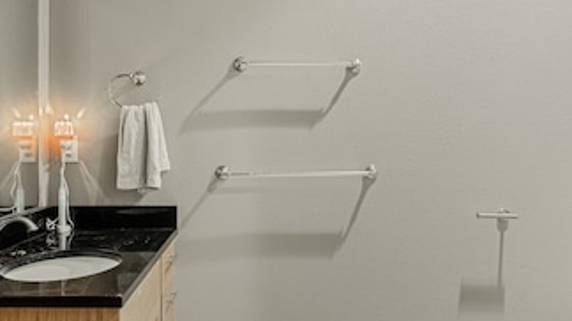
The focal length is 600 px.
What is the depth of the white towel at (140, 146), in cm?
261.3
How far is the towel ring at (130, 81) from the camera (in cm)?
268.8
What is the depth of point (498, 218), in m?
2.69
